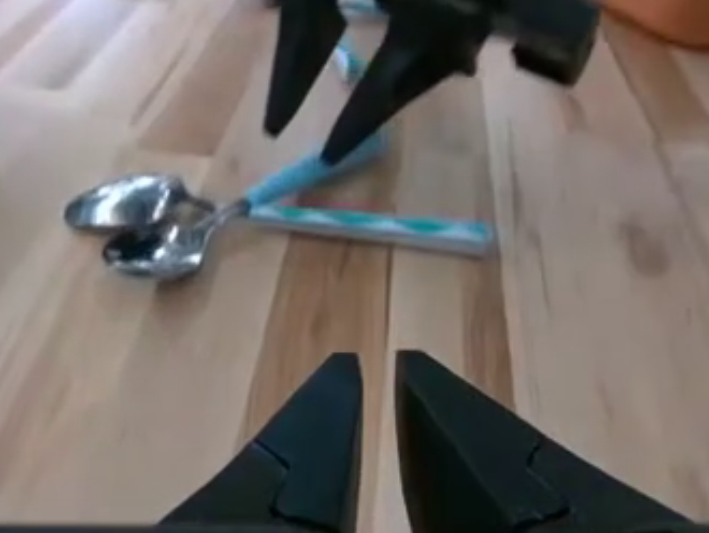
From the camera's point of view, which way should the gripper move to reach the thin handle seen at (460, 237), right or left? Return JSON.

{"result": "right"}

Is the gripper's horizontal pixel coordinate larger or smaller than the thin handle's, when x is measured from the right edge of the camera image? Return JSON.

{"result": "larger"}

